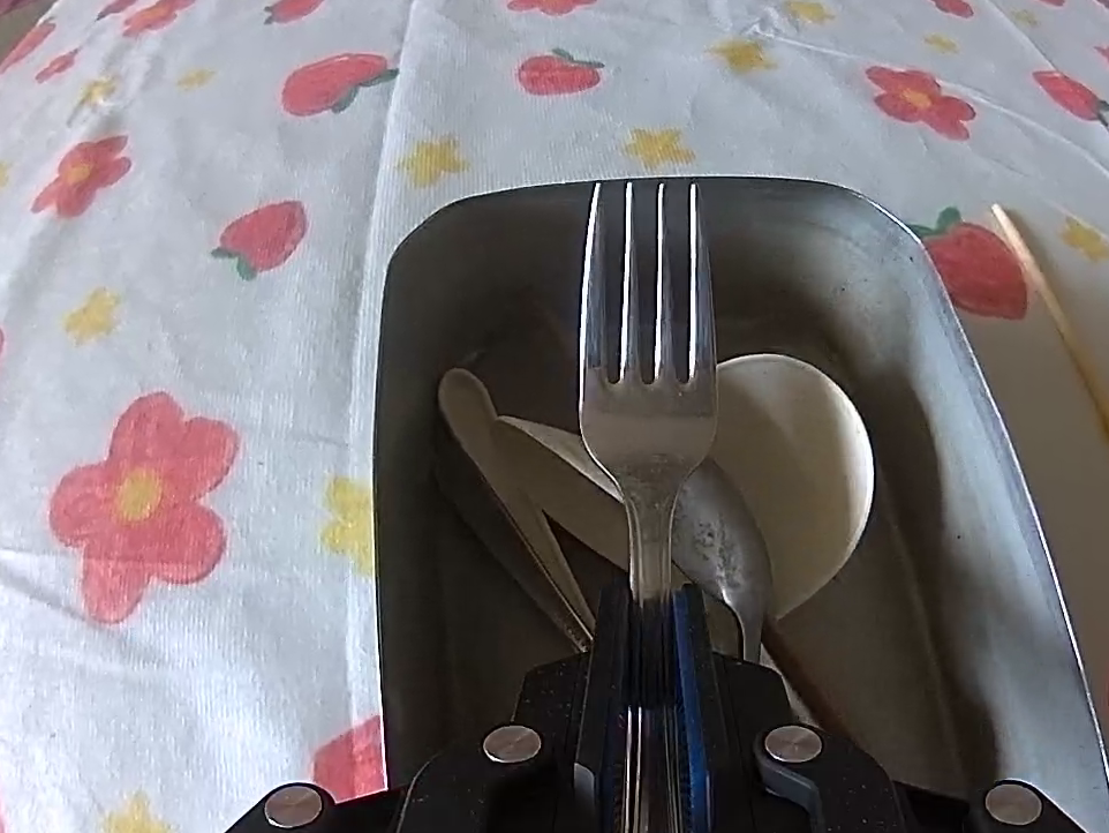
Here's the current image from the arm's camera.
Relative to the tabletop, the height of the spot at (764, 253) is 0.033 m.
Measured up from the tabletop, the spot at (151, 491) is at 0.000 m.
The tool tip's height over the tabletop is 0.032 m.
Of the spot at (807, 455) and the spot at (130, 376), the spot at (807, 455) is higher.
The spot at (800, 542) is 0.025 m above the tabletop.
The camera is 0.162 m above the tabletop.
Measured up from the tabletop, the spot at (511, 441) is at 0.016 m.
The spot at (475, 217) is 0.052 m above the tabletop.
